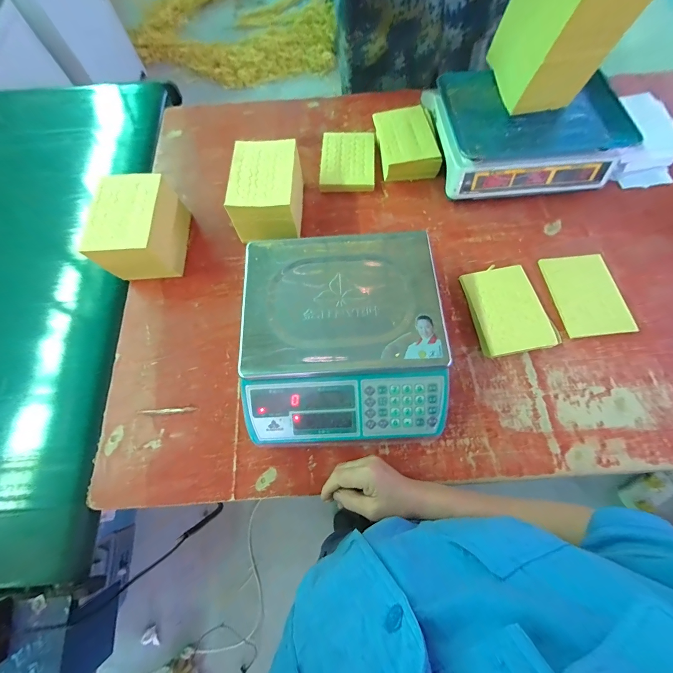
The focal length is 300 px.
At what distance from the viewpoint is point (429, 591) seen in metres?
0.23

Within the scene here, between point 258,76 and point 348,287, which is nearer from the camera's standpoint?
point 348,287

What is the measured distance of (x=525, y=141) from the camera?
0.56 m

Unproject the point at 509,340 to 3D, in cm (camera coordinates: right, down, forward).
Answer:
(29.1, 0.6, 51.0)

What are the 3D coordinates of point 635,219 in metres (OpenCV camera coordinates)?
(0.605, -0.238, 0.616)

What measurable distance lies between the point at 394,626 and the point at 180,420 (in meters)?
0.42

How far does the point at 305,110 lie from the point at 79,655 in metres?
1.06

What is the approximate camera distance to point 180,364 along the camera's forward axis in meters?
0.54

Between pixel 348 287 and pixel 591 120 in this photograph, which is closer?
pixel 348 287

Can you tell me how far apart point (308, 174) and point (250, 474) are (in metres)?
0.61

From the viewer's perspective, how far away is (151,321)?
0.57 m

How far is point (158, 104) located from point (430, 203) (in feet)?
2.50

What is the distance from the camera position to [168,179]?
0.67 m

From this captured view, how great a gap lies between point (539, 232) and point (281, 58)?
226.2 centimetres

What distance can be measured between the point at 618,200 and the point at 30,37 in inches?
87.66

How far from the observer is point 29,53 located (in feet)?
4.18

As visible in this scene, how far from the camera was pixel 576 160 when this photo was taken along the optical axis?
1.872 feet

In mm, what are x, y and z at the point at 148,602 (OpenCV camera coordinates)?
(-663, 938, 1071)

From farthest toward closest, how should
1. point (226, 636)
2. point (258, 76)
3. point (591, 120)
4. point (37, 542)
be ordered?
point (258, 76) → point (226, 636) → point (591, 120) → point (37, 542)

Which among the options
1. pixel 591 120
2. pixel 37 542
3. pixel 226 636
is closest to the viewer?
pixel 37 542

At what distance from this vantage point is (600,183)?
1.960 feet

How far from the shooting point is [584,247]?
59.5 cm

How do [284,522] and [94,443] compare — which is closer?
[94,443]
